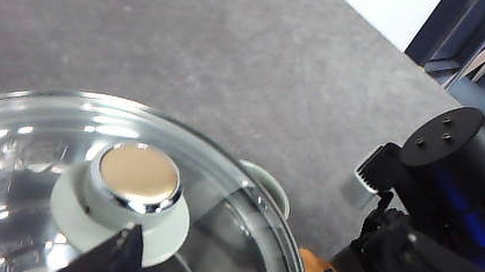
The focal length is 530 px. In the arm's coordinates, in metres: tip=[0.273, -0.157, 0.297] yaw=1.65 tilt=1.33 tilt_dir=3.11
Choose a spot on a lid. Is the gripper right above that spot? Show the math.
Lid: pixel (25, 238)
Spot straight below the gripper: below the image
Gap right in the image ~ -0.081 m
Gap up in the image ~ 0.147 m
Image right, in the arm's axes = (cos(yaw), sin(yaw)) = (cos(1.65), sin(1.65)) = (-0.079, 0.997)
Image up, in the arm's axes = (-sin(yaw), cos(yaw)) = (-0.997, -0.079)
Move = gap right * image right + gap up * image up = -0.081 * (-0.079, 0.997) + 0.147 * (-0.997, -0.079) = (-0.140, -0.092) m
New position = tip + move = (0.273, -0.157) + (-0.140, -0.092) = (0.133, -0.249) m
Distance to move = sqrt((-0.140)**2 + (-0.092)**2) = 0.168 m
Lined up (within 0.02 m)? 0.168 >= 0.02, so no
